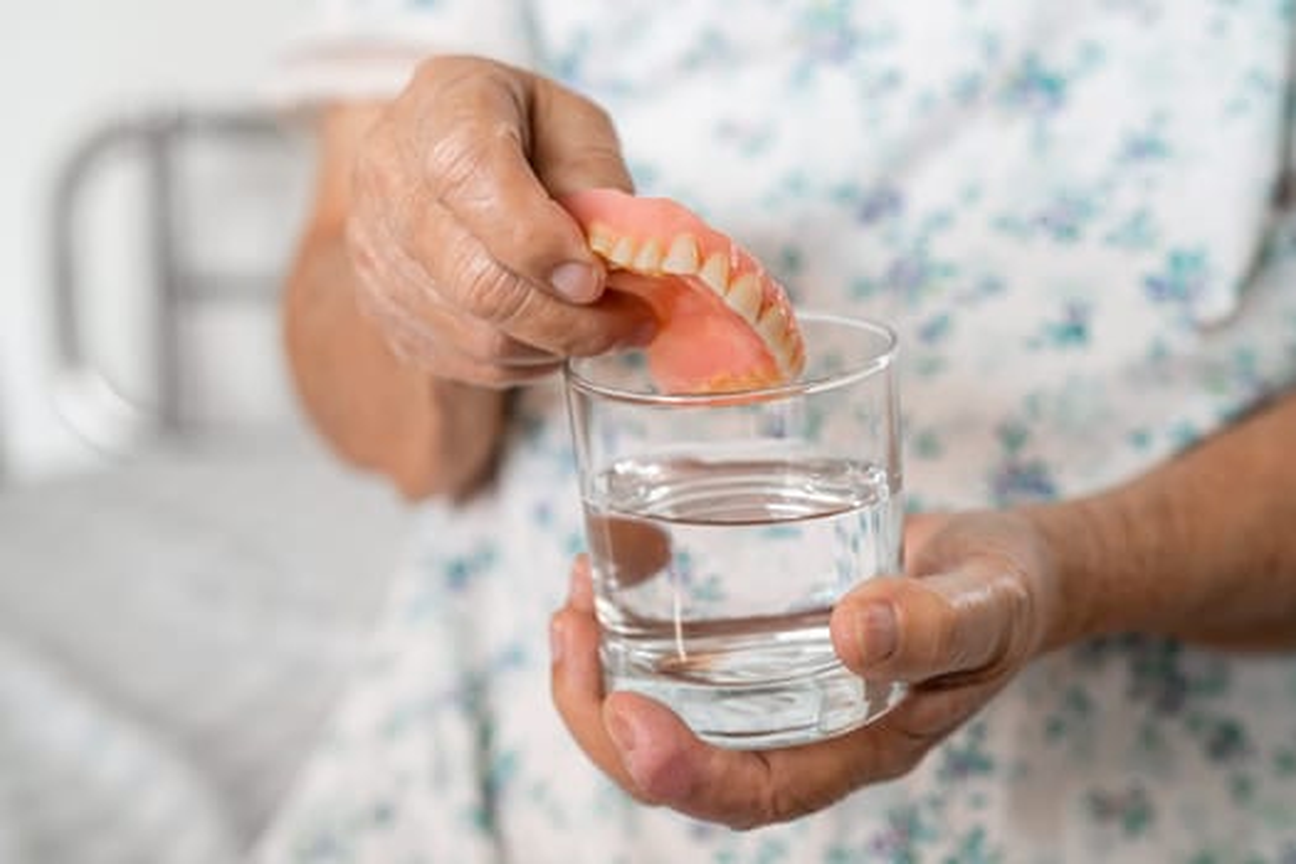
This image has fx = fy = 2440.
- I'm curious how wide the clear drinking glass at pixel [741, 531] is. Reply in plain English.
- To grasp the clear drinking glass at pixel [741, 531], the gripper must open about 7.1 cm.
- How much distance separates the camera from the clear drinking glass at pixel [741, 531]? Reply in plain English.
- Measured from the camera, the clear drinking glass at pixel [741, 531] is 55.0 cm away.
